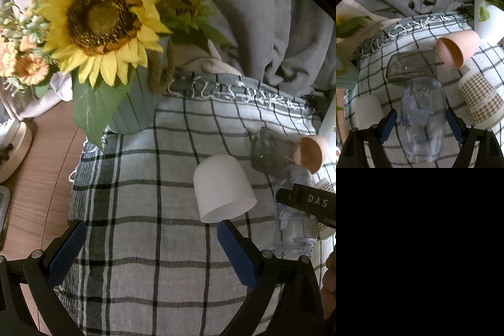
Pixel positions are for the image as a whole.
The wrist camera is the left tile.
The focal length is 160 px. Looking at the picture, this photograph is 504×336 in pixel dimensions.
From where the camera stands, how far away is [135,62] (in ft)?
0.295

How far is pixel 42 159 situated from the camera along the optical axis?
0.243 m

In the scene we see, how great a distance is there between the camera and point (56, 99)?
336mm

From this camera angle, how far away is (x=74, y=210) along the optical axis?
19.1 cm

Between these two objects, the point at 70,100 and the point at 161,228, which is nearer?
the point at 161,228

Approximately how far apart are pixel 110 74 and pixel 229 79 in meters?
0.333

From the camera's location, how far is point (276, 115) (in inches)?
12.73

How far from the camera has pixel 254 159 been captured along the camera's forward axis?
0.223m

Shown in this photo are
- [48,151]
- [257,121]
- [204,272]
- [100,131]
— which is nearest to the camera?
[100,131]

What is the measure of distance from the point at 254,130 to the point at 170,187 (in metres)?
0.213

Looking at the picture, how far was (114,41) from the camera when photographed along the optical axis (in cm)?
8.2

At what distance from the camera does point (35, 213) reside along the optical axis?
0.609 feet

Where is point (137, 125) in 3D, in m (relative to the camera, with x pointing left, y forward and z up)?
(0.049, 0.255, 0.071)

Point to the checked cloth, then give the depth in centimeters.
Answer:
(143, 186), 21.4 centimeters

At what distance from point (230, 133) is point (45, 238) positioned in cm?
35.6

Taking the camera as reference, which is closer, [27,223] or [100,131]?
[100,131]

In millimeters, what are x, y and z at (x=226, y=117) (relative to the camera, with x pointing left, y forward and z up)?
(-121, 298, 103)

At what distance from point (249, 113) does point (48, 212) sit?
0.435m
